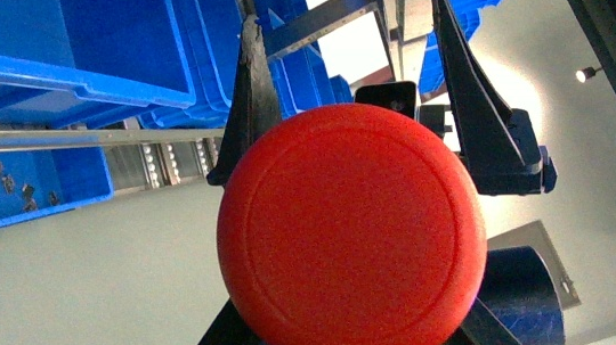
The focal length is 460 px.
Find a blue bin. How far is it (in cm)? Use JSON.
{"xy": [58, 30], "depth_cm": 61.1}
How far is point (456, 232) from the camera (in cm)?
6.2
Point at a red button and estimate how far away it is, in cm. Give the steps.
Pixel: (351, 232)
Opposite edges: (222, 266), (480, 214)
Apparent size = √((480 − 222)² + (266 − 214)²) = 263 px
Physical size ≈ 3.7 cm
Depth = focal length × physical size ÷ apparent size = 460 × 3.7 ÷ 263 = 6.5 cm
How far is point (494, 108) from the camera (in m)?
0.186
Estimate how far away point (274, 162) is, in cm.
6.4
